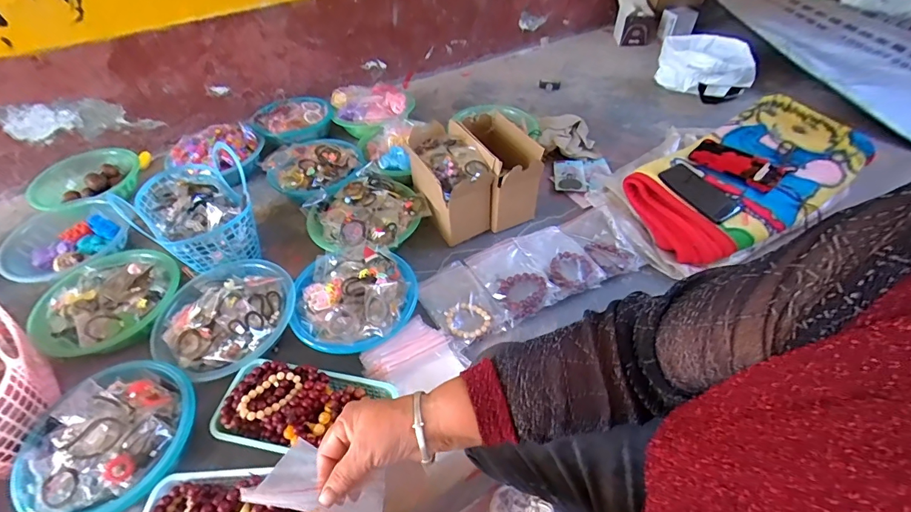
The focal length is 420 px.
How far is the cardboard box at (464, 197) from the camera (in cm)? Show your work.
Endpoints: (423, 126), (484, 232)
True size ≈ 27.2 cm
Size in pixels = √((484 − 423)² + (232 − 126)²) = 122 px
Depth = focal length × true size / size in pixels = 420 × 27.2 / 122 = 93.6 cm
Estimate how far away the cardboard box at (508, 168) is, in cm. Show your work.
Endpoints: (484, 113), (530, 220)
True size ≈ 26.5 cm
Size in pixels = √((530 − 484)² + (220 − 113)²) = 116 px
Depth = focal length × true size / size in pixels = 420 × 26.5 / 116 = 95.9 cm
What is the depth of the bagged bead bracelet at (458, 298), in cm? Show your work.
Endpoints: (435, 274), (486, 334)
True size ≈ 15.1 cm
Size in pixels = √((486 − 435)² + (334 − 274)²) = 79 px
Depth = focal length × true size / size in pixels = 420 × 15.1 / 79 = 80.3 cm
